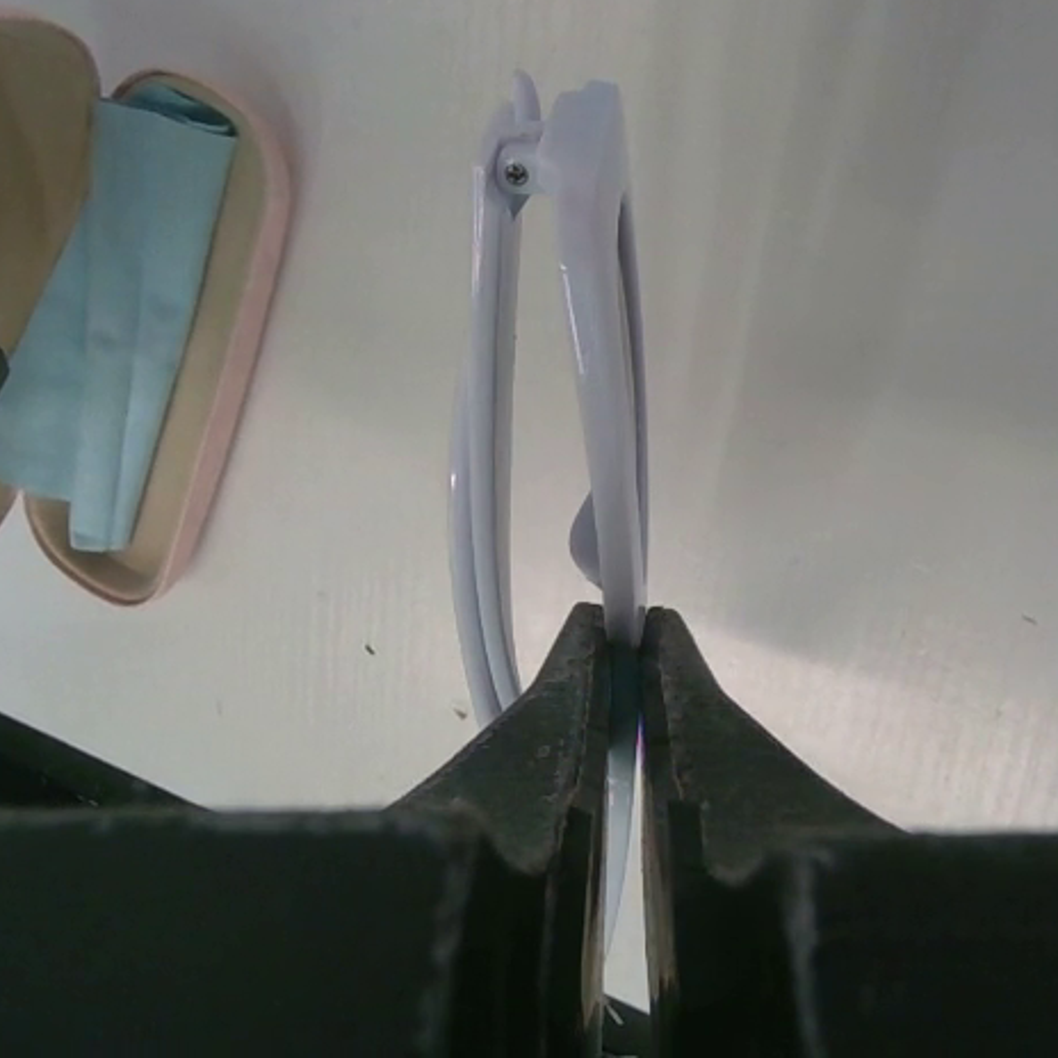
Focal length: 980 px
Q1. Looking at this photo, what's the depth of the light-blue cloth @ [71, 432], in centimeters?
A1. 28.9 centimeters

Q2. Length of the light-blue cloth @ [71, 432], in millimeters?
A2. 126 millimeters

